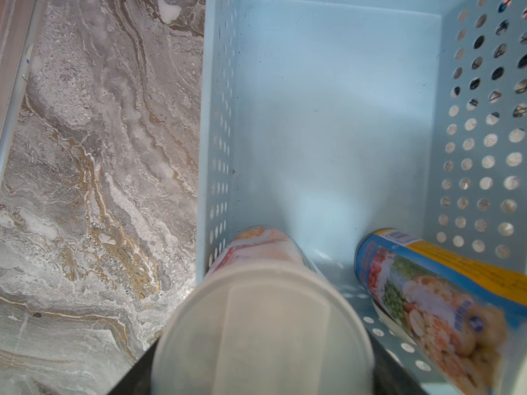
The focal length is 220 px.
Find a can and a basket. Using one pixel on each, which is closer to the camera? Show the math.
Can: at (476, 313), depth ≈ 10.0 cm
Basket: at (377, 110), depth ≈ 21.0 cm
Compare the depths: 10.0 < 21.0
Answer: can
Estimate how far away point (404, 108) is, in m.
0.211
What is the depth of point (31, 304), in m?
0.209
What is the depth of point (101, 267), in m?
0.209
